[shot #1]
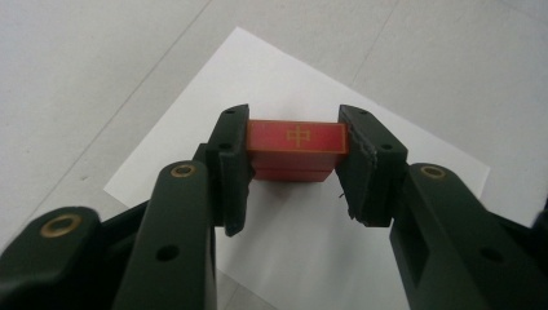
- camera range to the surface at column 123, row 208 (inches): 5
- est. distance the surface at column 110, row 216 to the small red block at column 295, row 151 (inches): 3
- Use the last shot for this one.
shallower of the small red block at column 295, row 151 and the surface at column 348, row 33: small red block at column 295, row 151
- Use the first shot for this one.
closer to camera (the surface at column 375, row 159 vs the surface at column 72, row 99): surface at column 375, row 159
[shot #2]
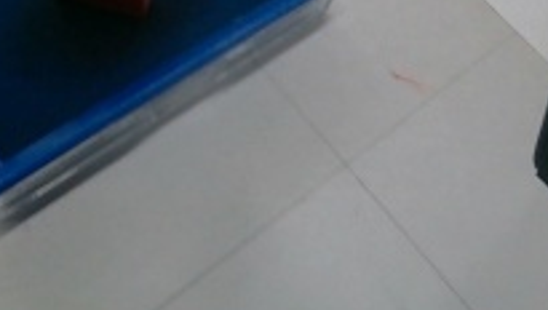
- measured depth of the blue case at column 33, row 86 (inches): 7
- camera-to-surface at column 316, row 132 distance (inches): 8
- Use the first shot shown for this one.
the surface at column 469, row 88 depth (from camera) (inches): 6
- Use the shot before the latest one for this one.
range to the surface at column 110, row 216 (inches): 5
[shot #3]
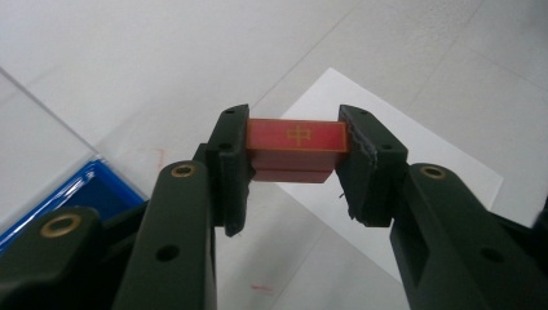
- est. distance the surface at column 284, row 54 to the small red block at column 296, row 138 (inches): 6
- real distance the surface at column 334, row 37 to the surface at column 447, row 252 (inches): 9
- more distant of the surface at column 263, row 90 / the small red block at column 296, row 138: surface at column 263, row 90
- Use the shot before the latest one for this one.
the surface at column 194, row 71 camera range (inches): 7
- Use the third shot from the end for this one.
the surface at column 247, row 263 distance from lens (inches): 5
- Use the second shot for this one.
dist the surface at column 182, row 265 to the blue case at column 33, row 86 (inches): 3
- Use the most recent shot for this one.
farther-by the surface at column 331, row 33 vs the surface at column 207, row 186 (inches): 7
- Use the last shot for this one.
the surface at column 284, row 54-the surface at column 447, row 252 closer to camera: surface at column 447, row 252
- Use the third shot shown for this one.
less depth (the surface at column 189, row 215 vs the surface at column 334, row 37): surface at column 189, row 215
